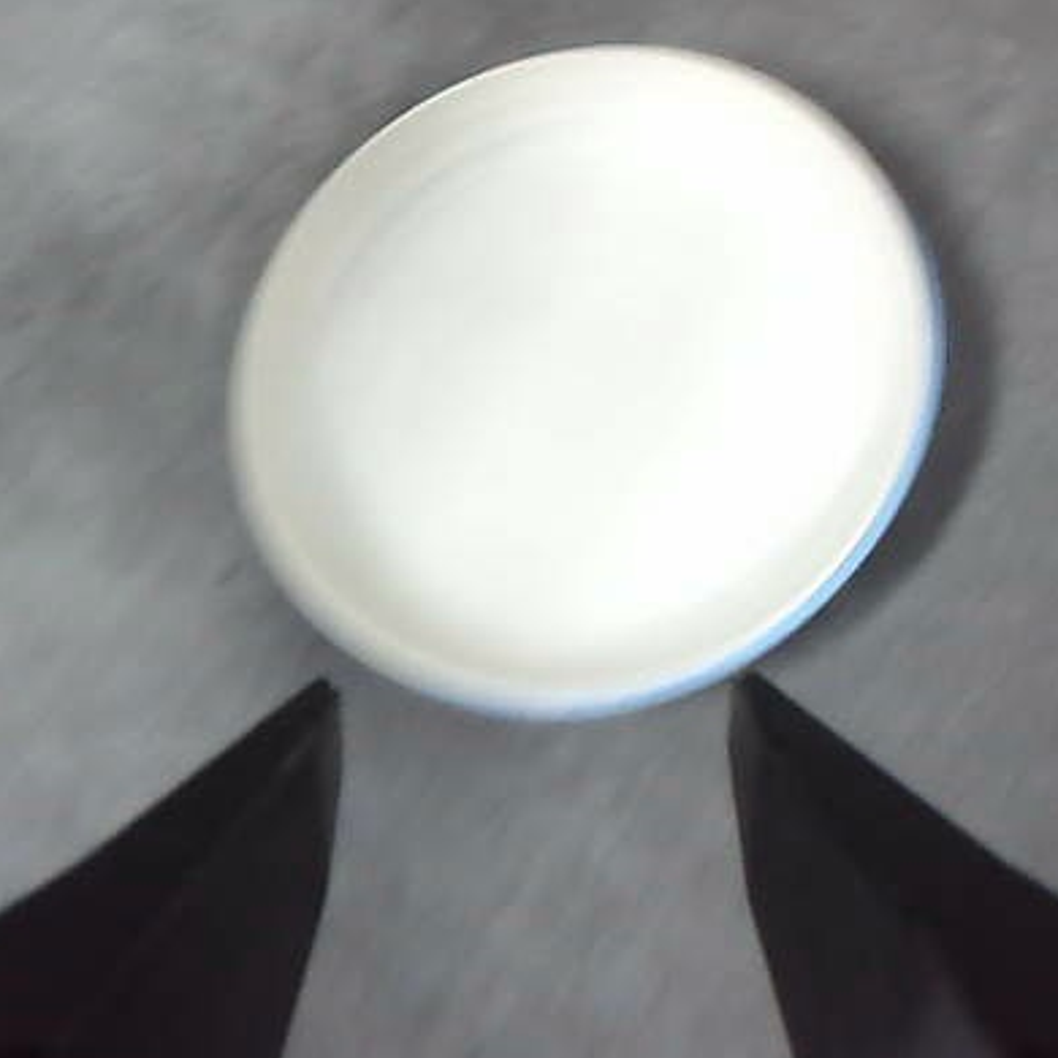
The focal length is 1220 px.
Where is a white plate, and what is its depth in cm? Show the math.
Position in the image: (590, 373)
Edge pixels: (303, 606), (864, 157)
Size in the image = sqrt((864 - 303)^2 + (606 - 157)^2) = 719 px
Physical size ≈ 20.2 cm
Depth = focal length * physical size / size in the image = 1220 * 20.2 / 719 = 34.3 cm
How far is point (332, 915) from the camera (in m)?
0.342
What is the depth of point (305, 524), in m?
0.369
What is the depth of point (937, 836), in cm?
8.9
